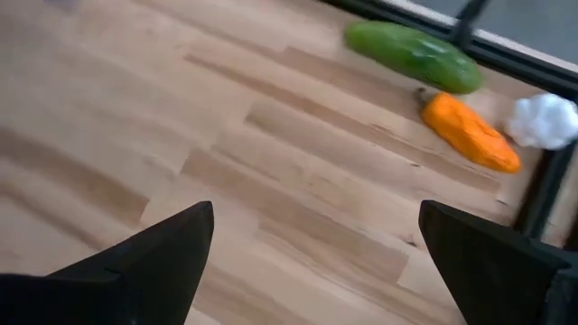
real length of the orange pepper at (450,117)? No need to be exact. It's 12 cm long.
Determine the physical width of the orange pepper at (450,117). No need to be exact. Close to 4 cm.
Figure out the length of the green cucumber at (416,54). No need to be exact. That's around 16 cm.
